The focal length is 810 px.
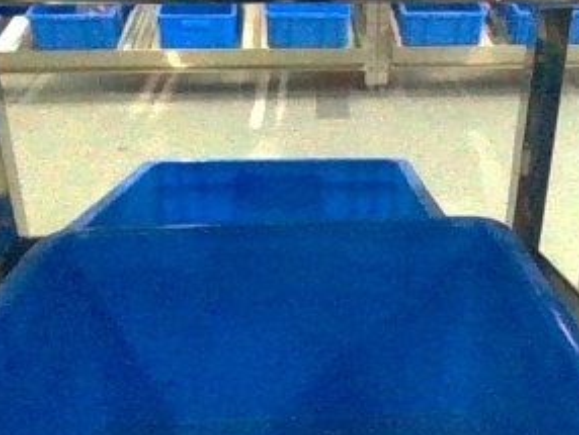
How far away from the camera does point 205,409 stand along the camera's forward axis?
632mm

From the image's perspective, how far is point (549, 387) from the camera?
0.43 m

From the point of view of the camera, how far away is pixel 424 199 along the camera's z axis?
2.779 feet

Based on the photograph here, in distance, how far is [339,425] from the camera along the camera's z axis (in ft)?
2.03

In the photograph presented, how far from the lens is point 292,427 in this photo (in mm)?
623

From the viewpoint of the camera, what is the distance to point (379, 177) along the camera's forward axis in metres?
1.03

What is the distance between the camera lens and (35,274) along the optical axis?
53.3cm

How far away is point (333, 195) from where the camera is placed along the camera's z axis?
1.05 meters

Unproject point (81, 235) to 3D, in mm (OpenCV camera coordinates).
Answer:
(-148, 14, 590)

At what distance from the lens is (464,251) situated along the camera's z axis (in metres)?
0.59
